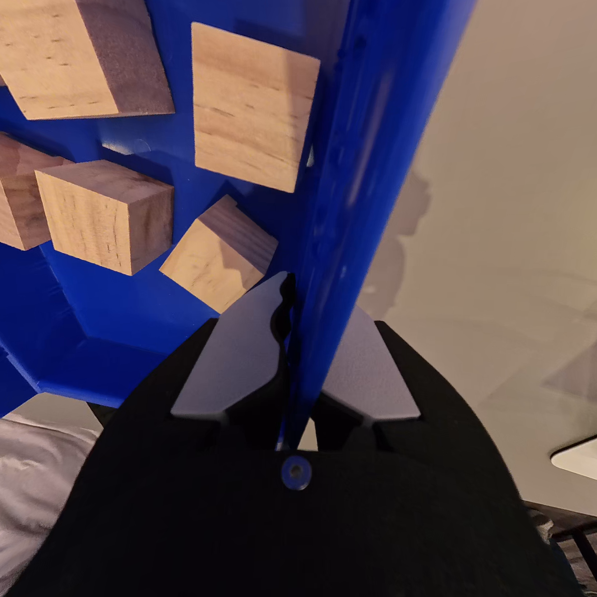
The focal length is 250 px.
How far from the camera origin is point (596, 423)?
10.33 inches

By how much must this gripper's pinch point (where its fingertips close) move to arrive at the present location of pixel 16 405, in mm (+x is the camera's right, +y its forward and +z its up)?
(-214, 48, -92)

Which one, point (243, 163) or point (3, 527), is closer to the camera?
point (243, 163)

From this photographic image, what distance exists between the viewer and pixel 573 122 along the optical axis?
10.2 centimetres

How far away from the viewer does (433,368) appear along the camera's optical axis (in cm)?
7.6

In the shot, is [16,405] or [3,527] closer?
[16,405]

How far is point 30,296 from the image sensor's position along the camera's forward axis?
0.18 metres

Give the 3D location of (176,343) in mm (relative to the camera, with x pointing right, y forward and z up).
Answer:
(-110, 227, -41)

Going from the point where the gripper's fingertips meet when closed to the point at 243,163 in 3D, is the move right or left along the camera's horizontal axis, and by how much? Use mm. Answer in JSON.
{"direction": "left", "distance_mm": 20}

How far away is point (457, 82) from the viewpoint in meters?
0.10

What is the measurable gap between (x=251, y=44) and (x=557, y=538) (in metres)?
3.02

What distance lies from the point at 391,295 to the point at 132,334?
22.3 centimetres

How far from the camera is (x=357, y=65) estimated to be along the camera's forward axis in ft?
0.19

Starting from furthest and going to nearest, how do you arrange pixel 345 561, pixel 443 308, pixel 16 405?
1. pixel 16 405
2. pixel 443 308
3. pixel 345 561

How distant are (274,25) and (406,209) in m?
0.10

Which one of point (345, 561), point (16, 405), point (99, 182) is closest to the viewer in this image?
point (345, 561)

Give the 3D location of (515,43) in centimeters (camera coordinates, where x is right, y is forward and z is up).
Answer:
(7.9, 9.2, 9.4)

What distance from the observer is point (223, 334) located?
87 millimetres

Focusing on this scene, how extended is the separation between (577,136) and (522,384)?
0.23m

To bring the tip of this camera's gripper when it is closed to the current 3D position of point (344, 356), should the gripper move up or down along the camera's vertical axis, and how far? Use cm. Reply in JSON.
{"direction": "down", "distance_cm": 2.8}

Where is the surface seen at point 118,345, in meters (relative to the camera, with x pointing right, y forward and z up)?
(-0.168, 0.234, -0.044)

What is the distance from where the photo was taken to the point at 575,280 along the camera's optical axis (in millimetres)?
142

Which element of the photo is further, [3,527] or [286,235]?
[3,527]

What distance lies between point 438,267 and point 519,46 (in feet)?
0.30

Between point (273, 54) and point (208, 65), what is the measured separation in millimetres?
22

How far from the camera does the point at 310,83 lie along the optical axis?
7.9 centimetres

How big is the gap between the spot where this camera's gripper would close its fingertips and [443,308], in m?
0.10
